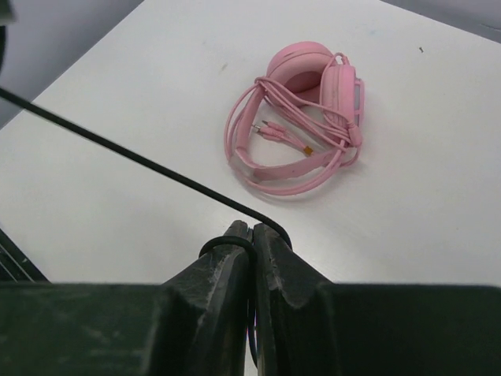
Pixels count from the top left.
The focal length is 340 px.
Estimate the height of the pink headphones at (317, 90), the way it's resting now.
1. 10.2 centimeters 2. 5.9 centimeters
1.
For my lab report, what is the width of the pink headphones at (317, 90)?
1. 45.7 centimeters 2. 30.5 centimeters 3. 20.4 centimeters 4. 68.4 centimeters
3.
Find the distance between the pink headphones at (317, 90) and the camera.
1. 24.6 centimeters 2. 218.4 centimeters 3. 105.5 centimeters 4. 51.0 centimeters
4.
